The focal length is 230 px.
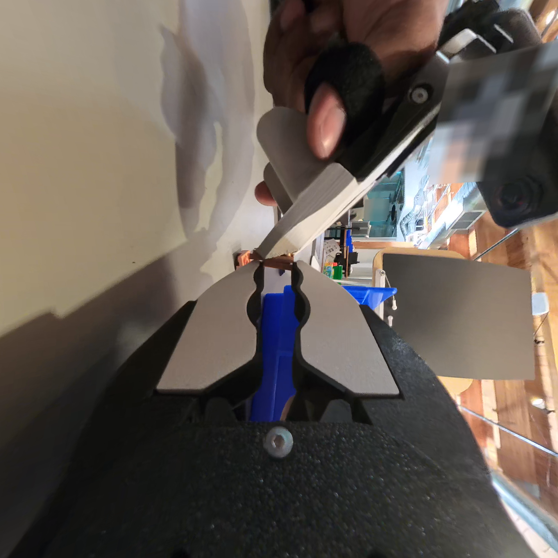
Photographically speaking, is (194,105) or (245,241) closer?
(194,105)

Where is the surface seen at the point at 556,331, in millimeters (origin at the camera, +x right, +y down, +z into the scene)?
(3068, 579, 2584)

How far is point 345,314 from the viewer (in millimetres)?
90

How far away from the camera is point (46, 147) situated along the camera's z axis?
7.0 cm

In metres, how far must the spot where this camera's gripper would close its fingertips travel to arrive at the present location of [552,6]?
5.684

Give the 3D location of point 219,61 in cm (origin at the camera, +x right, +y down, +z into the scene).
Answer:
(-3.9, -14.3, 15.4)

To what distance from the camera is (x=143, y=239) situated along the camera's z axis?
0.341 feet

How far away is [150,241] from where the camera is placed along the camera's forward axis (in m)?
0.108

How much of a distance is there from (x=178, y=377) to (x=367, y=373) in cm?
5.5

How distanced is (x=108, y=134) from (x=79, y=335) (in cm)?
7.4

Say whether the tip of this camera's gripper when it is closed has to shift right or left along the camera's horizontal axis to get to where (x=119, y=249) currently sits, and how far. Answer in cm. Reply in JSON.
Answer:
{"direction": "left", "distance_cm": 6.3}

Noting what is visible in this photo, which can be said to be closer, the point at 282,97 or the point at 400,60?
the point at 400,60

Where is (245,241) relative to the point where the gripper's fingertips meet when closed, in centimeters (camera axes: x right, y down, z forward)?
(-2.9, -2.4, 5.9)

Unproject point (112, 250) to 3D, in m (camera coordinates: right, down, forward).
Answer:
(-0.065, -0.011, 0.091)

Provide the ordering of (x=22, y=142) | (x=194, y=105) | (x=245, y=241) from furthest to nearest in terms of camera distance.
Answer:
1. (x=245, y=241)
2. (x=194, y=105)
3. (x=22, y=142)

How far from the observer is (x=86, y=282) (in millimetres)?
82

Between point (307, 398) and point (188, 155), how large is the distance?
0.134m

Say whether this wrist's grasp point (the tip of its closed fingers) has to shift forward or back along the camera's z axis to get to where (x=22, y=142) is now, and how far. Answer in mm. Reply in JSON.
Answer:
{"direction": "back", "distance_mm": 79}

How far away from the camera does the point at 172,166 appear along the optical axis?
0.119 m

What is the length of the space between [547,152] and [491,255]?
17.494 ft

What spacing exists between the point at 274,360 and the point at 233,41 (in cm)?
25.7

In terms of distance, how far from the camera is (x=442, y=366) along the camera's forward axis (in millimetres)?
549

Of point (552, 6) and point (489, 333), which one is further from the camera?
point (552, 6)

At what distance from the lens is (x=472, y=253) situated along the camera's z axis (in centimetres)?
459.6

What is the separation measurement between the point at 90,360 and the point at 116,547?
0.066 meters

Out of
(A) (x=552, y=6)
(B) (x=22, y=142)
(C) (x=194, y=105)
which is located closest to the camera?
(B) (x=22, y=142)

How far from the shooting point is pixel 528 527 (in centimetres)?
243.0
